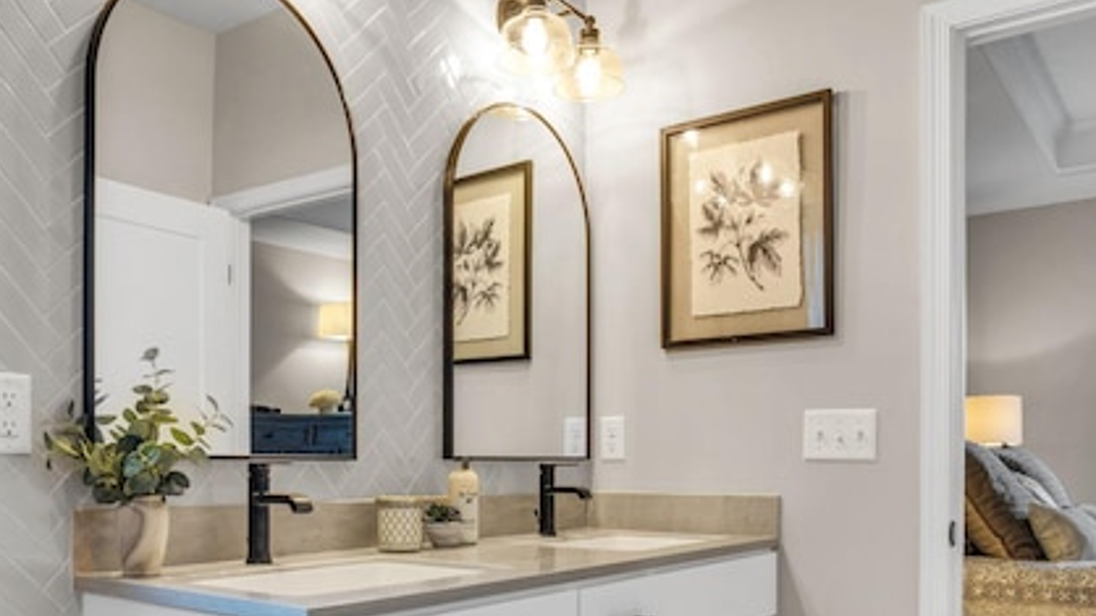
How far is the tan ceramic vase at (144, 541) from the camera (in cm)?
152.4
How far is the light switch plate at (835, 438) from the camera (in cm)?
224.9
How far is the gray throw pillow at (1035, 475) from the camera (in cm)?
444.1
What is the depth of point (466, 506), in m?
2.178
